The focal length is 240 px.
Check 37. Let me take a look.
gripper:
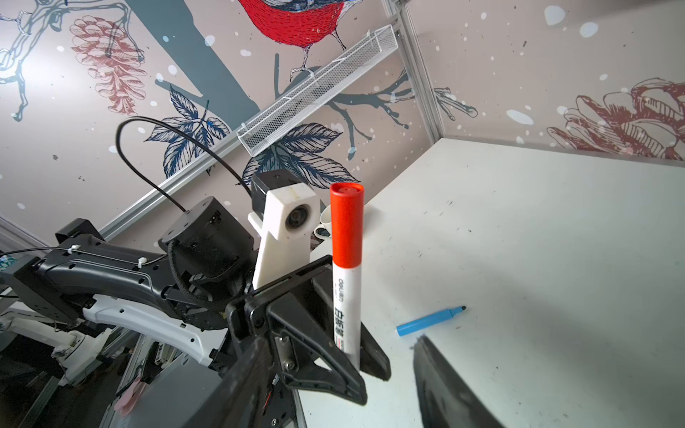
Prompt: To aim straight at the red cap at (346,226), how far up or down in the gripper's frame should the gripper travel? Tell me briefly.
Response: 1.3 inches up relative to the gripper axis.

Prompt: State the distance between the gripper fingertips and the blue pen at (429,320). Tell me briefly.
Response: Distance is 14.3 inches.

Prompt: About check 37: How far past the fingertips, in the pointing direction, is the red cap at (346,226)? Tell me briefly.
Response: Close to 1.4 inches.

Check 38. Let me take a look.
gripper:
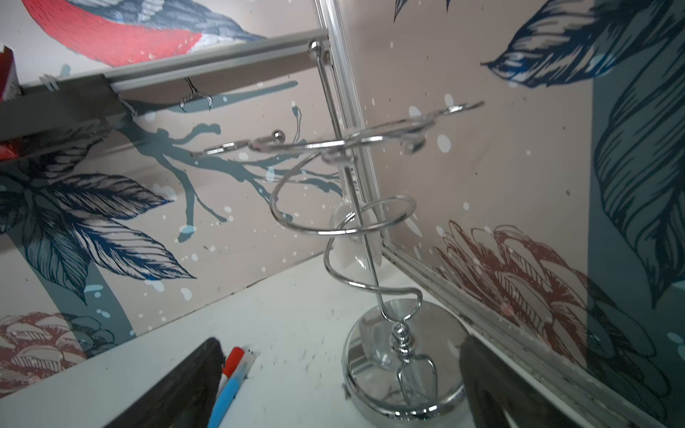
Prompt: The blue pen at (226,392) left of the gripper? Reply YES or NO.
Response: YES

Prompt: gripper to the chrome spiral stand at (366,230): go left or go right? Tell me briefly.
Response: Right, no doubt.

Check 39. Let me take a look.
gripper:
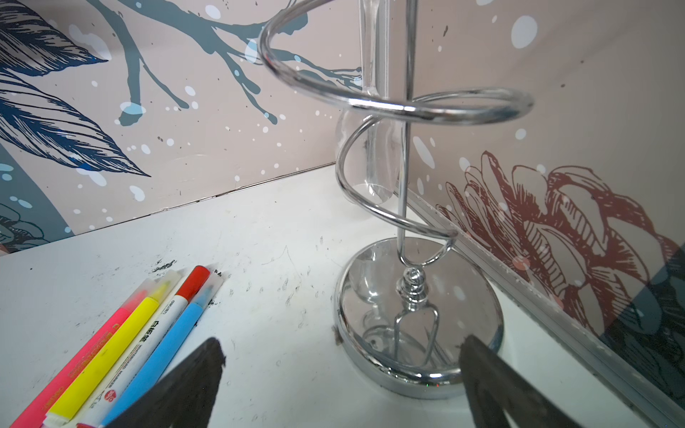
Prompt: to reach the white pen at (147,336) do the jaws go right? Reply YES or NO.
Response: NO

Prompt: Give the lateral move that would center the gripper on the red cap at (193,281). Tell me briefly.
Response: Maybe 6.5 inches to the left.

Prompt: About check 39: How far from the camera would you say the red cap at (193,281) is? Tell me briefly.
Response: 10.4 inches.

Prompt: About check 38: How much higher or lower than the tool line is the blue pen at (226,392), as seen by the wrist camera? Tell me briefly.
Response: 8.6 inches down in the tool frame.

